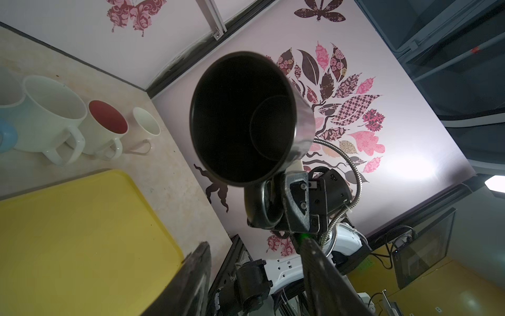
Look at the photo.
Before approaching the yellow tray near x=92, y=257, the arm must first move 26.5 centimetres left and 18.6 centimetres down.
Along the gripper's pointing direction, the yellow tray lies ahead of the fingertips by 12.1 centimetres.
